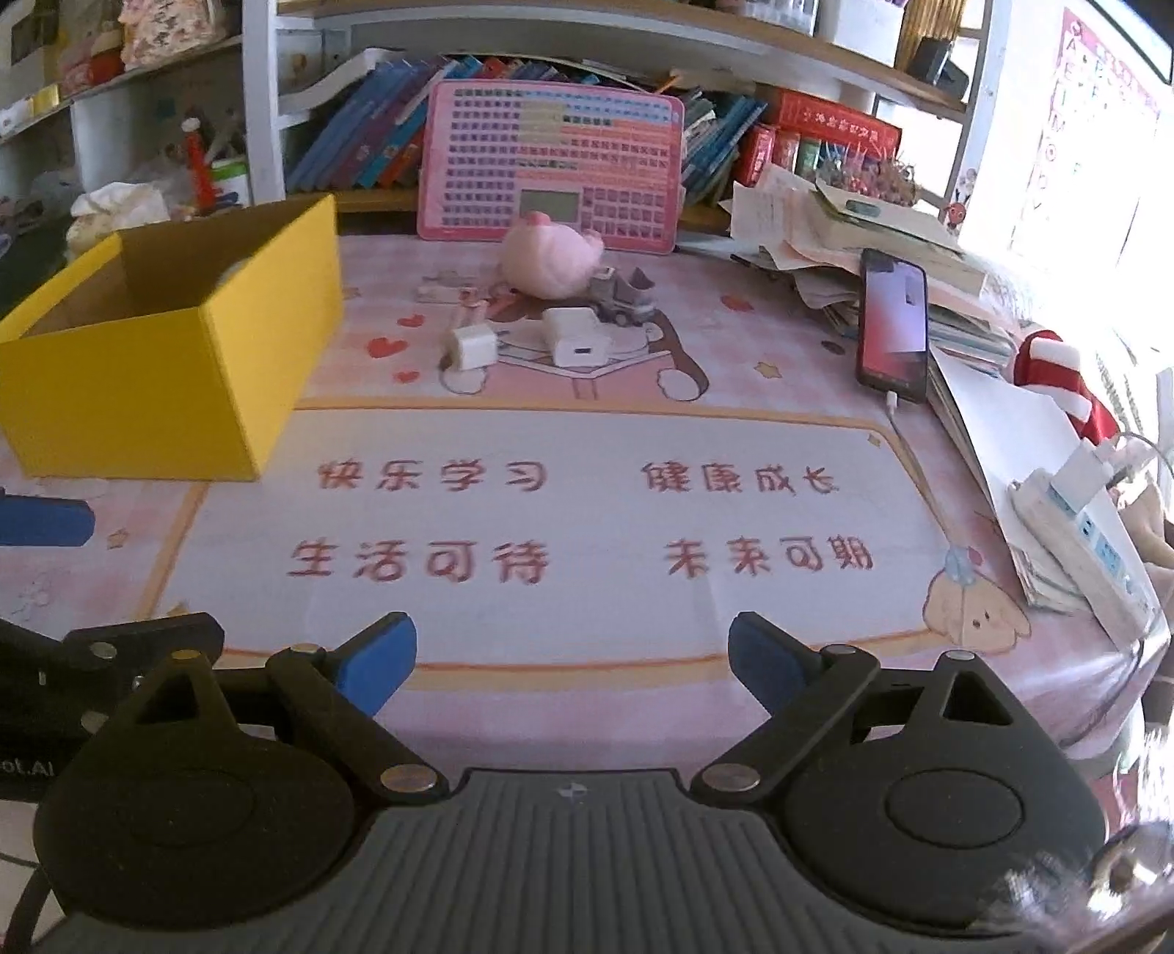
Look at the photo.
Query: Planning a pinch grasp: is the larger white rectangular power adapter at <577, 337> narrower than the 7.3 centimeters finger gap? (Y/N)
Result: Y
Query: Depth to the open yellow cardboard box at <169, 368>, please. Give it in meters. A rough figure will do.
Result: 0.23 meters
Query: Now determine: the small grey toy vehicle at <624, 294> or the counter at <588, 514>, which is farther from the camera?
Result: the small grey toy vehicle
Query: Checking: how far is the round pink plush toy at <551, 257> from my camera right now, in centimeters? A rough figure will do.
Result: 44 centimeters
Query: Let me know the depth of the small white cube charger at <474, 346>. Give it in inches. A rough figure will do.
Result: 15 inches
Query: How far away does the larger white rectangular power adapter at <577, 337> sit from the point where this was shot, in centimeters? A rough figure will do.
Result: 40 centimeters
